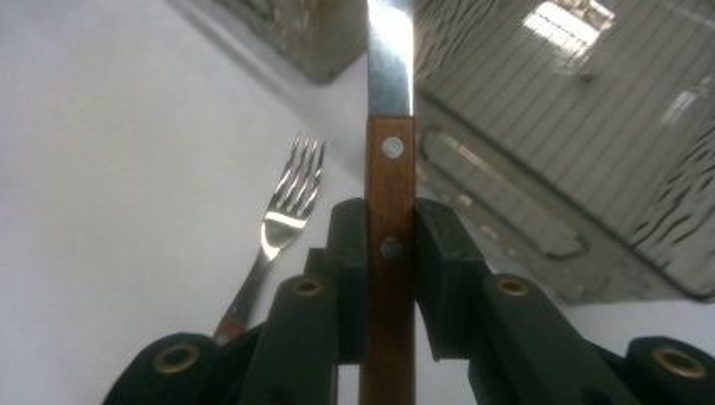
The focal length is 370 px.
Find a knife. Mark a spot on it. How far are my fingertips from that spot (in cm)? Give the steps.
Where the fingertips would meet: at (386, 224), depth ≈ 11.2 cm
Knife: at (390, 178), depth ≈ 8.4 cm
Forward = object depth - fingertip depth = 8.4 - 11.2 = -2.8 cm
Right of the fingertips ≈ -0.1 cm
Down from the fingertips ≈ -1.2 cm
Total distance = √(forward² + right² + down²) = √((-2.8)² + (-0.1)² + (-1.2)²) = 3.0 cm
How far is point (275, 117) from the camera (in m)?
0.229
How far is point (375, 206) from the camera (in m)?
0.084
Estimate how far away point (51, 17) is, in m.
0.251
